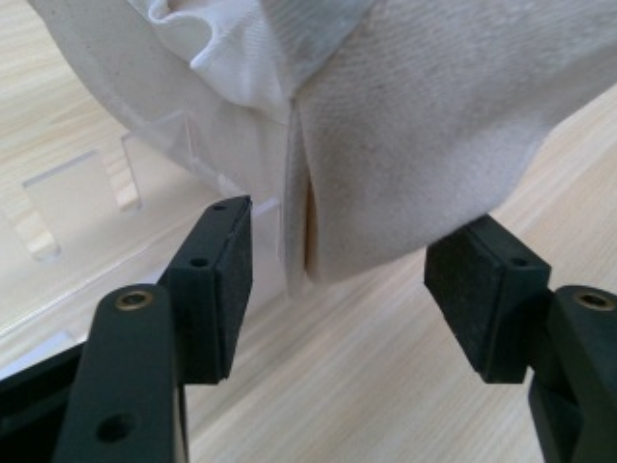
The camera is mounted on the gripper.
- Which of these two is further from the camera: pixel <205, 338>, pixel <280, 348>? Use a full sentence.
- From the camera's viewpoint, the farther of pixel <205, 338> and pixel <280, 348> is pixel <280, 348>.
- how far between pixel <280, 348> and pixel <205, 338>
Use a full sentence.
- The distance from pixel <280, 348> to pixel <205, 338> is 11.2 cm.
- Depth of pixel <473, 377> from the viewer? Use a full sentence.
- Seen from the camera, pixel <473, 377> lies at a depth of 18.6 cm.
